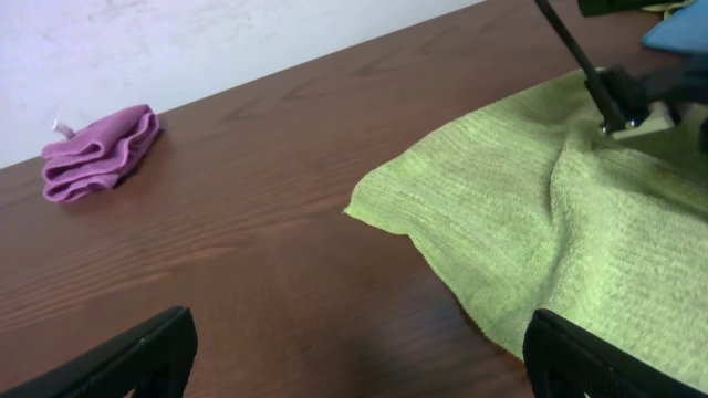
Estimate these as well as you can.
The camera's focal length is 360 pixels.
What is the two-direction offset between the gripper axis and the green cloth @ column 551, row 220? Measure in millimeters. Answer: The gripper should go 146 mm to the right and 59 mm down.
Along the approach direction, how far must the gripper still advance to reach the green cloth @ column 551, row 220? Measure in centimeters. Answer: Approximately 16.2 cm.
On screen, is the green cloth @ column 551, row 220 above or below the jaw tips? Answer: In the camera image, the green cloth @ column 551, row 220 is above the jaw tips.
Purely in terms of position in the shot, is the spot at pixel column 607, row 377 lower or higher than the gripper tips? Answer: The spot at pixel column 607, row 377 is lower in the shot.
